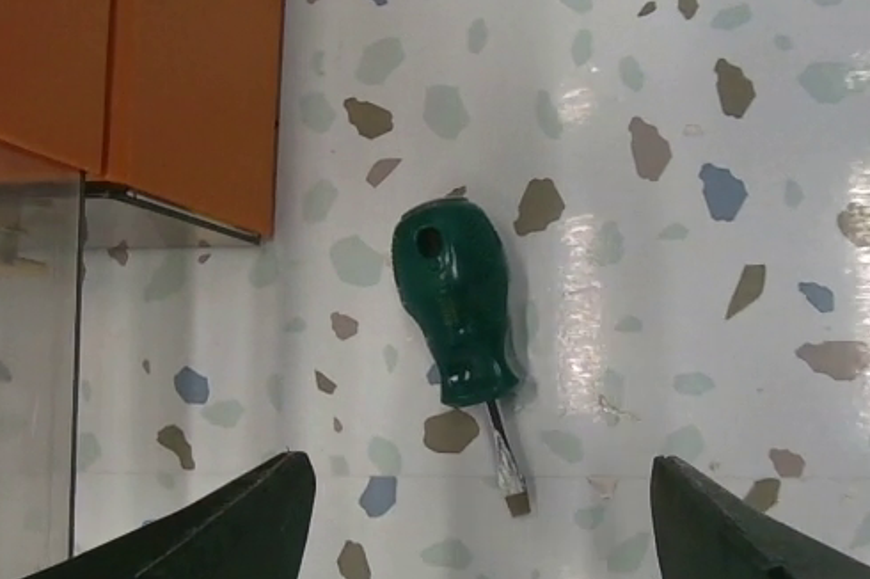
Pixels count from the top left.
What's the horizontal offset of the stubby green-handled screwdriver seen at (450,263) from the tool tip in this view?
left by 11 mm

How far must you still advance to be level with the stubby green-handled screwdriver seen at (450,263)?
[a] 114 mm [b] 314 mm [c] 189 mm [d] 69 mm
[d] 69 mm

